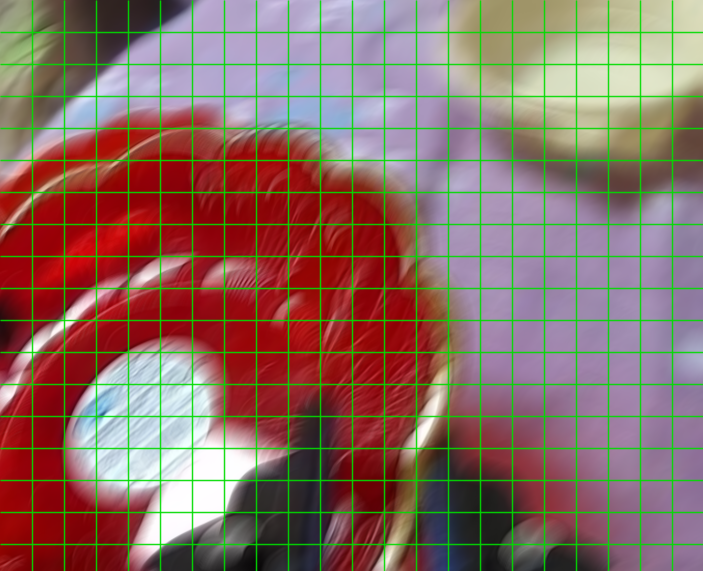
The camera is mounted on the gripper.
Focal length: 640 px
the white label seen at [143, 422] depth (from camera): 157 millimeters
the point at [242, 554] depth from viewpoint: 78 millimeters
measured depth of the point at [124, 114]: 423 millimeters
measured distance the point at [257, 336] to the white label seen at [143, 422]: 38 millimeters
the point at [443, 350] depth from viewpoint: 116 millimeters
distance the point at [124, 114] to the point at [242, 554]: 407 millimeters
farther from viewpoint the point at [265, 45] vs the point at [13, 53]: the point at [13, 53]
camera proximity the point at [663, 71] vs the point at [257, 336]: the point at [257, 336]
